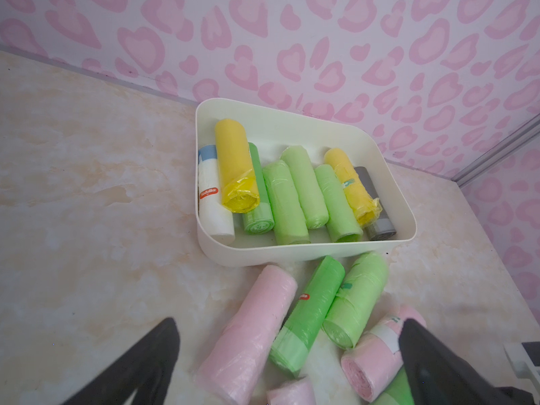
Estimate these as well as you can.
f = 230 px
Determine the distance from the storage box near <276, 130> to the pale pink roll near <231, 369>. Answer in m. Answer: 0.362 m
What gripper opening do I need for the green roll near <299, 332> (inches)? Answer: 1.5 in
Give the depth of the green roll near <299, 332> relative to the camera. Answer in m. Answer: 0.264 m
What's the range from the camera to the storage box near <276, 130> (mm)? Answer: 443 mm
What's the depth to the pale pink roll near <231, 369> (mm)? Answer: 218 mm
